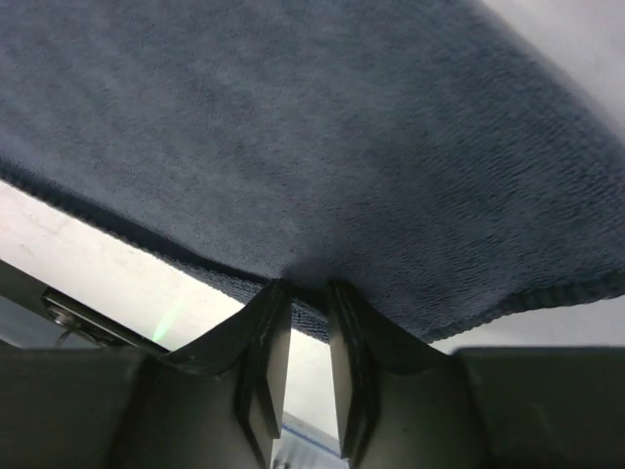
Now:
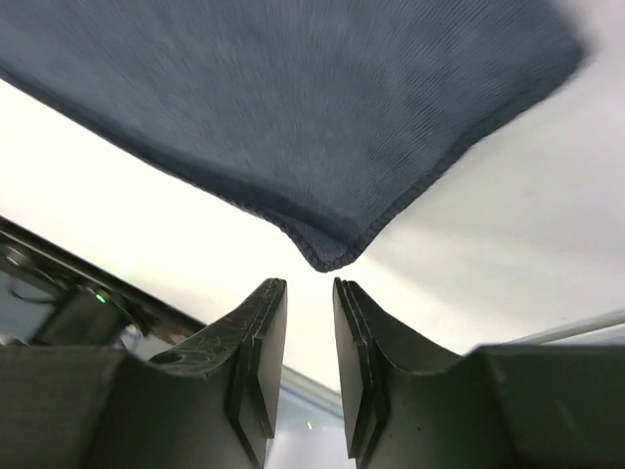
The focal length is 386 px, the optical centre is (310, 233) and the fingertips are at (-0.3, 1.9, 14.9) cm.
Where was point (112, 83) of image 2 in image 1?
[128, 203]
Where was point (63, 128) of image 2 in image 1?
[81, 232]
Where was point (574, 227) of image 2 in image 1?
out of view
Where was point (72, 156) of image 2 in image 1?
[92, 251]
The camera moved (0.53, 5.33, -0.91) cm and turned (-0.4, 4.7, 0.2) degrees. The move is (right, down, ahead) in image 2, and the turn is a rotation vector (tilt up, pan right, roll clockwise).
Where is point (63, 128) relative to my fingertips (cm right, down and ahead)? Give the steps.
In image 1: (81, 232)
Lens distortion: small
Without the rotation = (81, 232) rotated by (0.4, -4.7, -0.2) degrees = (36, 230)
Shift in y = 230 - 128 = 102 px
Pixels from centre = 230 - 233 = -3 px
Depth = (focal length * move down - pixels from centre * move ahead) / shift = (386 * 5.33 - (-3) * (-0.91)) / 102 = (2057.38 - 2.73) / 102 = 2054.65 / 102 = 20.1 cm
Right of the camera ~ -13.0 cm
Down from the camera ~ -5.6 cm
Offset = (right, down, depth) - fingertips = (-13.0, -5.6, 20.1) - (-0.3, 1.9, 14.9) = (-12.7, -7.5, 5.2) cm
Between the fingers? no
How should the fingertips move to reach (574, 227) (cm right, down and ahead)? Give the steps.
In image 1: out of view, so can't triangulate
Estimated depth ~ 14.6 cm
Right of the camera = (x - centre x) * depth / focal length = (574 - 310) * 14.6 / 386 = 10.0 cm
Down from the camera = (y - centre y) * depth / focal length = (227 - 233) * 14.6 / 386 = -0.2 cm
Offset = (right, down, depth) - fingertips = (10.0, -0.2, 14.6) - (-0.3, 1.9, 14.9) = (10.3, -2.1, -0.3) cm
Between the fingers? no
